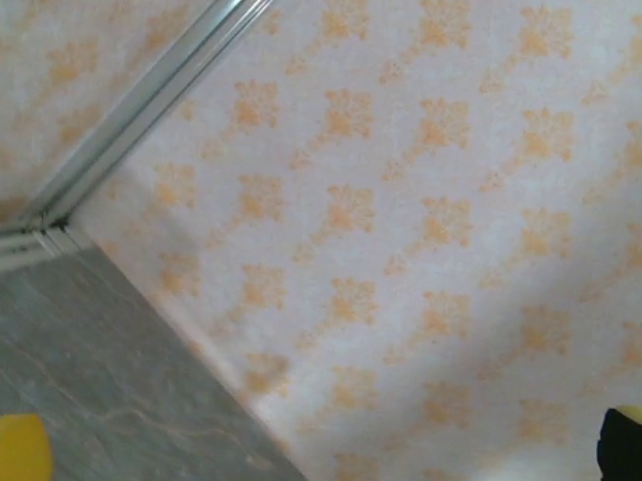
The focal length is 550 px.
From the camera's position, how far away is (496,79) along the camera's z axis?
519mm

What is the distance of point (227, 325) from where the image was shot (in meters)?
0.598

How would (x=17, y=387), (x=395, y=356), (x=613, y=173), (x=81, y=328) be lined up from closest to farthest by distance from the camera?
(x=17, y=387), (x=81, y=328), (x=613, y=173), (x=395, y=356)

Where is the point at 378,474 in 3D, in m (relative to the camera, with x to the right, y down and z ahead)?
(0.062, 0.251, 0.587)

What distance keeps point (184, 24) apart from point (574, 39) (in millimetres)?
369

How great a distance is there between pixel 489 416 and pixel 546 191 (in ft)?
0.769

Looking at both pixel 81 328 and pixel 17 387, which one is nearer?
pixel 17 387

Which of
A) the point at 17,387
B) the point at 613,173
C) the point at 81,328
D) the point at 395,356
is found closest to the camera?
the point at 17,387

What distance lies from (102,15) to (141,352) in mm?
297

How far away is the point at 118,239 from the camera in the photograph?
0.610 meters

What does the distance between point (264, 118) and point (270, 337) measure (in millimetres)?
231

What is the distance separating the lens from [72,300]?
494mm

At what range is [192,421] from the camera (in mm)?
504

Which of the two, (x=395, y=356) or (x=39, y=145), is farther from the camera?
(x=395, y=356)

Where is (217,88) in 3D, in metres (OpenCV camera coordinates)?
(-0.108, -0.159, 0.570)

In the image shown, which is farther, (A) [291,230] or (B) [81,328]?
(A) [291,230]

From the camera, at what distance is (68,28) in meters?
0.410

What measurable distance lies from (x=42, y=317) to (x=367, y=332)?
306 millimetres

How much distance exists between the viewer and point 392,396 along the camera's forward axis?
0.575 meters

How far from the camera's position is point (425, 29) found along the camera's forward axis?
0.525 m

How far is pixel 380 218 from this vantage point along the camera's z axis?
0.556 meters

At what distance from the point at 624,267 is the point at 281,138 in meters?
0.359

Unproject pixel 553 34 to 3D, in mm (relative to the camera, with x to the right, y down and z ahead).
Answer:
(217, -193, 505)
